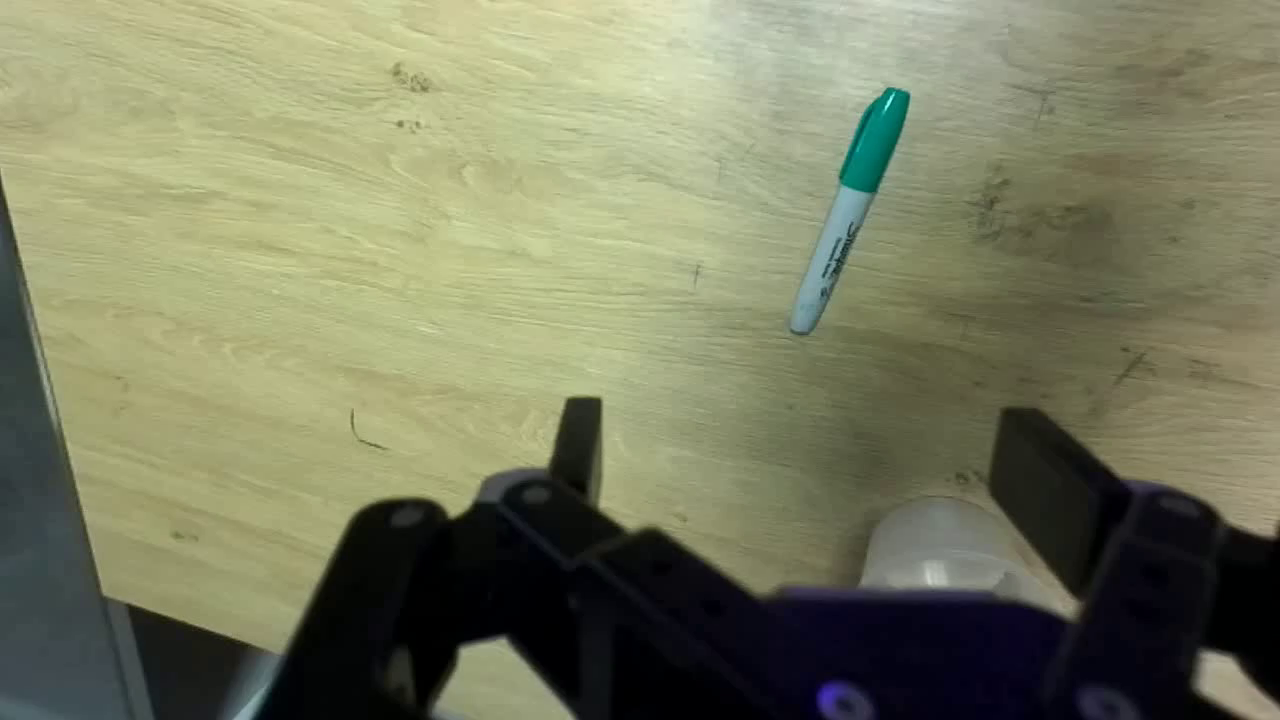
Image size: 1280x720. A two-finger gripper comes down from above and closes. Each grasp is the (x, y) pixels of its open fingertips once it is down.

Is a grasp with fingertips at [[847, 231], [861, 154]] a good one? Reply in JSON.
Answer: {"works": false, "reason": "too_narrow"}

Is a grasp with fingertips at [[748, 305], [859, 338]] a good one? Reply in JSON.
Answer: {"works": false, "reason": "misses"}

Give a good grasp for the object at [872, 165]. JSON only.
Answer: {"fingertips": [[817, 183], [892, 205]]}

